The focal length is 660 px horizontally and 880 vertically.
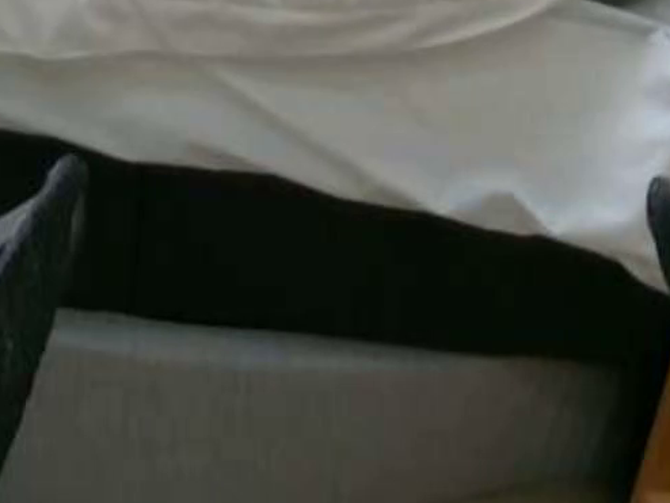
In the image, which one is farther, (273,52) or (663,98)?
(663,98)

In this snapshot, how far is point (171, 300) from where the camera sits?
26.04 inches

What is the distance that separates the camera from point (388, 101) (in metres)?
0.644

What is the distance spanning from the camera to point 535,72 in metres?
0.690

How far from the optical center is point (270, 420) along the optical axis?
711mm

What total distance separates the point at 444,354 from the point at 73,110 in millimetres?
461

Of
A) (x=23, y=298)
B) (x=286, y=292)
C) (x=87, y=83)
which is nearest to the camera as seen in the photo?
(x=23, y=298)

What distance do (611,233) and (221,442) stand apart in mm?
464

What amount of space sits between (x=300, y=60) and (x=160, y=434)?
31.1cm

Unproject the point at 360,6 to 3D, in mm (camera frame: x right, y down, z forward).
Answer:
(21, -165, 583)

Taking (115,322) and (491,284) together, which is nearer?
(115,322)

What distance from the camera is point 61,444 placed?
63.9 cm

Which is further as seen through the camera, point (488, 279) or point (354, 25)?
point (488, 279)

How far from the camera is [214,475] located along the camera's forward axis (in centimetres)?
70.4

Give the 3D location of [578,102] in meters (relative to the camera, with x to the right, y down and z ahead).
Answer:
(0.264, -0.123, 0.719)

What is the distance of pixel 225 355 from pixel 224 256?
75 millimetres

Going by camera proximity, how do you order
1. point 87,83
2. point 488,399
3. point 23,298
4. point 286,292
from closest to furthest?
point 23,298
point 87,83
point 286,292
point 488,399

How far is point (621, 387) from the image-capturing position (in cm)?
94.3

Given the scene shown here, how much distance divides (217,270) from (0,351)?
0.578 meters

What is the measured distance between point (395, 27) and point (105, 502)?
0.455 metres

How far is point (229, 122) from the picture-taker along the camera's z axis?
60.8 centimetres

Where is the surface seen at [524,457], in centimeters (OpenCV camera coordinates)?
(25.6, 21.0, 91.4)

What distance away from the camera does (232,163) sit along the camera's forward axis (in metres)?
0.623
